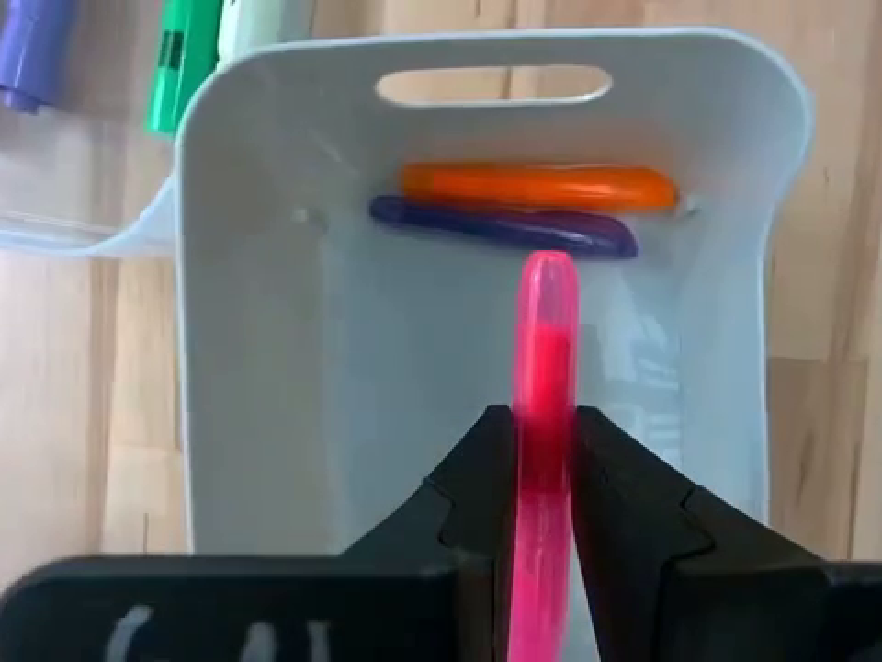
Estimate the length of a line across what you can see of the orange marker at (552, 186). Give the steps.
Physical size ≈ 9.1 cm
Edges: (401, 182), (676, 190)
Size in pixels = √((676 − 401)² + (190 − 182)²) = 275 px
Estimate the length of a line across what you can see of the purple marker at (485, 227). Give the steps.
Physical size ≈ 8.9 cm
Edges: (372, 217), (636, 241)
Size in pixels = √((636 − 372)² + (241 − 217)²) = 265 px
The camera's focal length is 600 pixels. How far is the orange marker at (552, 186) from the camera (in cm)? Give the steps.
Depth = focal length × physical size / size in pixels = 600 × 9.1 / 275 = 19.9 cm
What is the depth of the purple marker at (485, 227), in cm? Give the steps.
Depth = focal length × physical size / size in pixels = 600 × 8.9 / 265 = 20.2 cm
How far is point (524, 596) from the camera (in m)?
0.100
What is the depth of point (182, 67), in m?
0.192
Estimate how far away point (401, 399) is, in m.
0.205
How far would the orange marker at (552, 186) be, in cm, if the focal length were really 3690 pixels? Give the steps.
Depth = focal length × physical size / size in pixels = 3690 × 9.1 / 275 = 122.1 cm
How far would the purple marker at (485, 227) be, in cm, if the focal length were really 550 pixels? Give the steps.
Depth = focal length × physical size / size in pixels = 550 × 8.9 / 265 = 18.5 cm
